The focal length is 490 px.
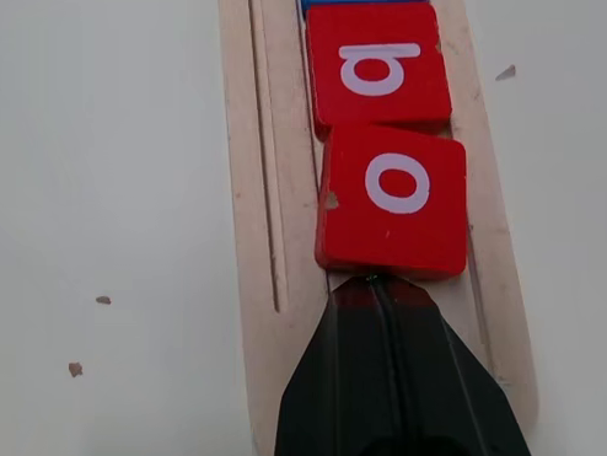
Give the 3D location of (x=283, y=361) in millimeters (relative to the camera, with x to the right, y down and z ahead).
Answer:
(-4, 27, 98)

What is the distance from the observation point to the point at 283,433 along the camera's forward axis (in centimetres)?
6.2

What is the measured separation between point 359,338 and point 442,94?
2.50 inches

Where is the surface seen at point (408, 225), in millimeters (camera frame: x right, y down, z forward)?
(21, 0, 97)

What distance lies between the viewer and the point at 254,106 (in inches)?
4.34

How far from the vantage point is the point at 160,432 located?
0.100m

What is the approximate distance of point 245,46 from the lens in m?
0.113

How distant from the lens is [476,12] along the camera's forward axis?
122 millimetres

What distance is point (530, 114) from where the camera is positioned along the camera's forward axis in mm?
117

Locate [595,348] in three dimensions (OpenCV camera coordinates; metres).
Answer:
(0.066, 0.027, 0.105)

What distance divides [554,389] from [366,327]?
5.9 centimetres

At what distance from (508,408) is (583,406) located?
0.178ft

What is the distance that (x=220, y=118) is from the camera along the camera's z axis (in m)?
0.113

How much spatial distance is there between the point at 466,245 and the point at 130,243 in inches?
2.82

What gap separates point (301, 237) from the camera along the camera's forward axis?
0.341ft

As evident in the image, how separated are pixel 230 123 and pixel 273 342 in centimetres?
4.9

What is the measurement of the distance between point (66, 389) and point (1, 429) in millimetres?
15

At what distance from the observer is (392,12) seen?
11.1 centimetres
